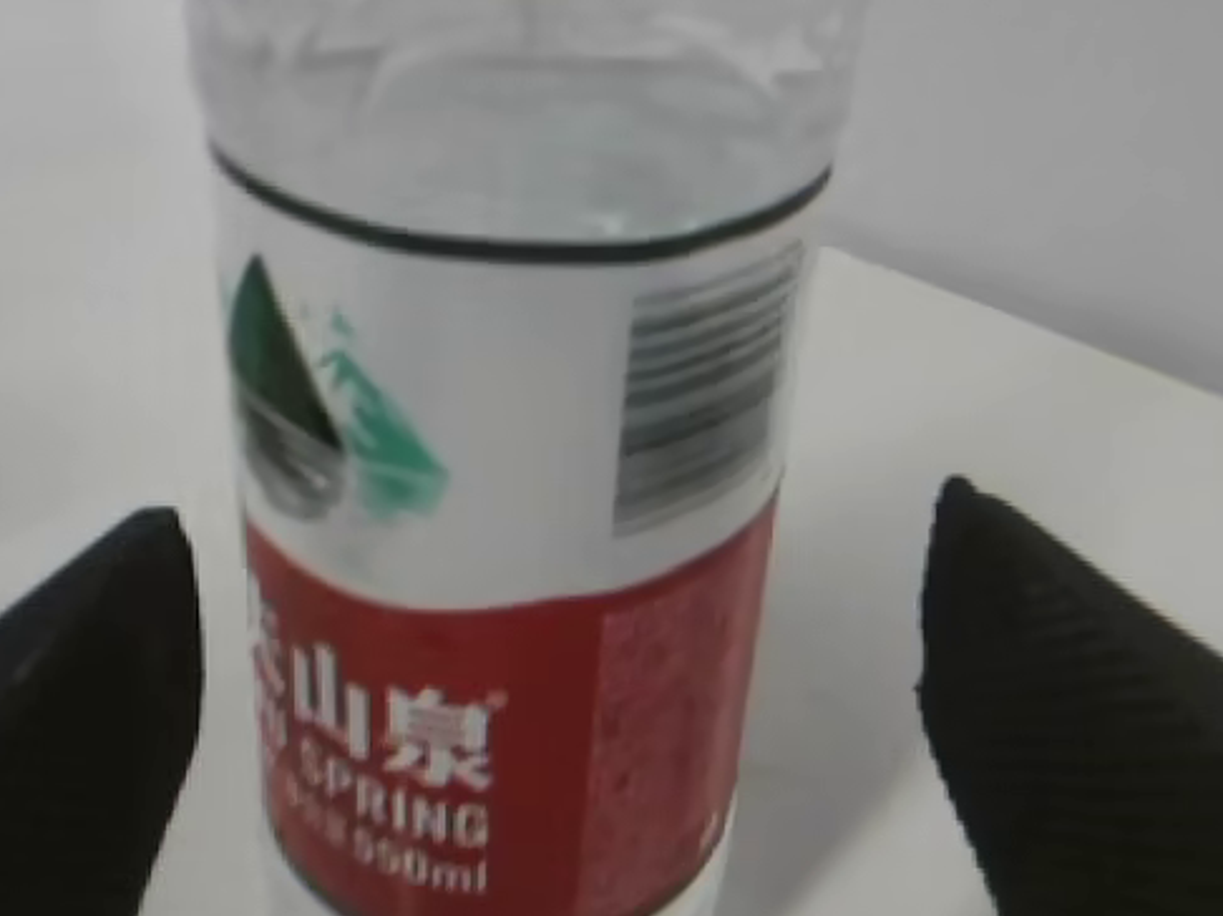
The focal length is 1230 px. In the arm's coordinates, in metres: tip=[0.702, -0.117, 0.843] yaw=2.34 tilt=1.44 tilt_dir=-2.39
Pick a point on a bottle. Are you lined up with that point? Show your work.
Bottle: at (504, 700)
Going straight down, the gripper lands at: (562, 581)
Gap right in the image ~ -0.004 m
Gap up in the image ~ -0.003 m
Image right, in the arm's axes = (cos(yaw), sin(yaw)) = (cos(2.34), sin(2.34)) = (-0.696, 0.718)
Image up, in the arm's axes = (-sin(yaw), cos(yaw)) = (-0.718, -0.696)
Move = gap right * image right + gap up * image up = -0.004 * (-0.696, 0.718) + (-0.003) * (-0.718, -0.696) = (0.005, -0.001) m
Goal = tip + move = (0.702, -0.117) + (0.005, -0.001) = (0.707, -0.118) m
Distance to move = sqrt(0.005**2 + (-0.001)**2) = 0.005 m
Lined up (within 0.02 m)? 0.005 < 0.02, so yes
